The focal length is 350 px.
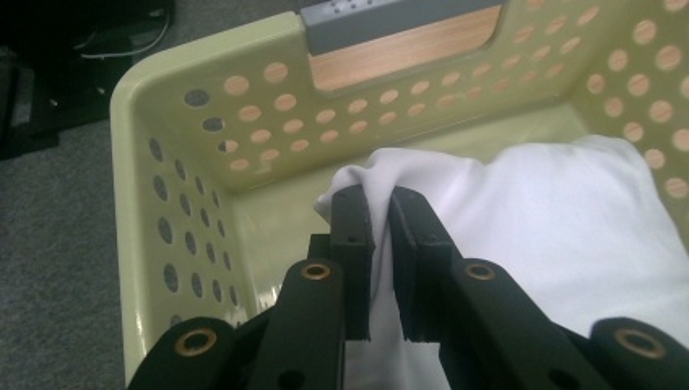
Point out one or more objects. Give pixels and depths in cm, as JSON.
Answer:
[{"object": "white garment", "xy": [520, 220], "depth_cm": 12.4}]

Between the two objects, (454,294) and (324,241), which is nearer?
(454,294)

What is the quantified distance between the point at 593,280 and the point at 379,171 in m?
0.079

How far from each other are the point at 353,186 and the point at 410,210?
2.4cm

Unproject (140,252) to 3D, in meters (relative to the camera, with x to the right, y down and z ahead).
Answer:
(-0.054, 0.015, 0.093)

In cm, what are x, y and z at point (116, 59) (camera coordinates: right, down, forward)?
(-74.9, -44.6, 114.7)

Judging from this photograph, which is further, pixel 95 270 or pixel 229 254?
pixel 95 270

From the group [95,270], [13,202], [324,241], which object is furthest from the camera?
[13,202]

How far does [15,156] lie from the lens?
1075mm

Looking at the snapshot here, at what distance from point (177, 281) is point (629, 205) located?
15.7cm

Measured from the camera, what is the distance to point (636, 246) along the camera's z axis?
12.1 cm

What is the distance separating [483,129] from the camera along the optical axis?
0.191m

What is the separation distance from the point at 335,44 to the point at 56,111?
52.84 inches

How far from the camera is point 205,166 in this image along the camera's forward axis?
15.8 cm

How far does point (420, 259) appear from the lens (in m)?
0.075

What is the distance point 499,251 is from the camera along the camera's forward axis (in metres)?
0.119

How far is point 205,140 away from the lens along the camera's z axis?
146mm

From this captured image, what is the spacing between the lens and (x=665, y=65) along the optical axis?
0.464 feet
